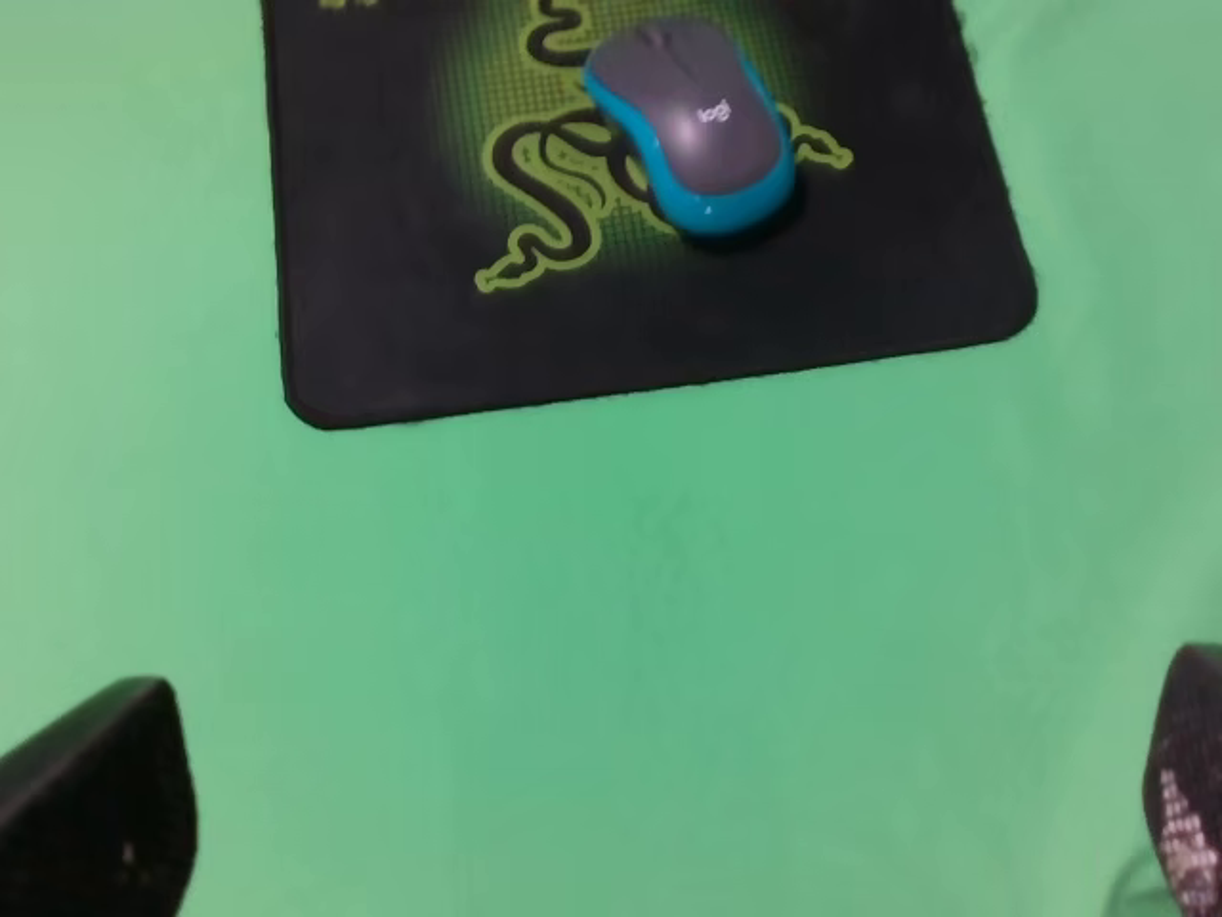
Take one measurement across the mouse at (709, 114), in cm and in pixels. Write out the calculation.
Physical span ≈ 5.1 cm
Edges: (640, 156), (763, 82)
Span in the image = √((763 - 640)² + (156 - 82)²) = 144 px
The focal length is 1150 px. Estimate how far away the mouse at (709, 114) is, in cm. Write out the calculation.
Depth = focal length × physical span / span in the image = 1150 × 5.1 / 144 = 40.7 cm
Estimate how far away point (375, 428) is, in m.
0.407
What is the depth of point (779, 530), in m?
0.398
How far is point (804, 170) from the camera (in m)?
0.443
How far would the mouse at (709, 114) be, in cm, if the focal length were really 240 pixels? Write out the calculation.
Depth = focal length × physical span / span in the image = 240 × 5.1 / 144 = 8.5 cm
